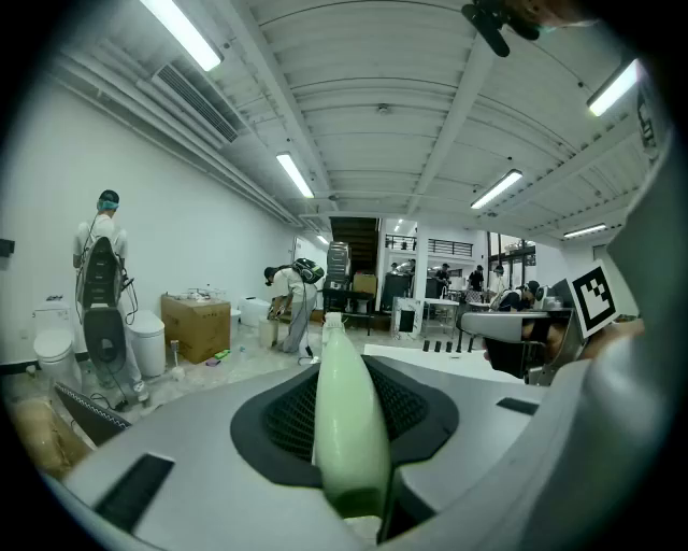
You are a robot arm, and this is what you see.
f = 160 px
> Say which is more distant from the camera: the spot at pixel x=452, y=358 or the spot at pixel x=383, y=343.
The spot at pixel x=383, y=343
> Figure out whether the spot at pixel x=399, y=309 or the spot at pixel x=215, y=348 is nearer the camera.
The spot at pixel x=215, y=348
> Depth reading at the spot at pixel x=273, y=167? Round it.
2.3m
> What's the spatial distance between the spot at pixel x=273, y=167 and the spot at pixel x=215, y=348? Round it.
2.8m
> How far is the spot at pixel x=415, y=312 from where the picture was taken? Round it.
2.9m
> Range to the spot at pixel x=401, y=302? Round it.
2.9m
